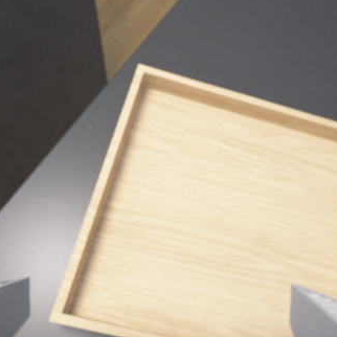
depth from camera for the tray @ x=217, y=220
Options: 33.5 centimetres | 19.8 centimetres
33.5 centimetres
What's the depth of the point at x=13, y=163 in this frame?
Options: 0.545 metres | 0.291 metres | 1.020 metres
1.020 metres
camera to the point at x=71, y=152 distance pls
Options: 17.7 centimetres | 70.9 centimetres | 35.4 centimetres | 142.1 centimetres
35.4 centimetres
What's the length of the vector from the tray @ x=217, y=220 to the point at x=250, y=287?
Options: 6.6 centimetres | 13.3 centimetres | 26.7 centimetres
6.6 centimetres
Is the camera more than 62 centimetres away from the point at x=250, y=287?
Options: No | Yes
No
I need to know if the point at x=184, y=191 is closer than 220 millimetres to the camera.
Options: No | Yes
No
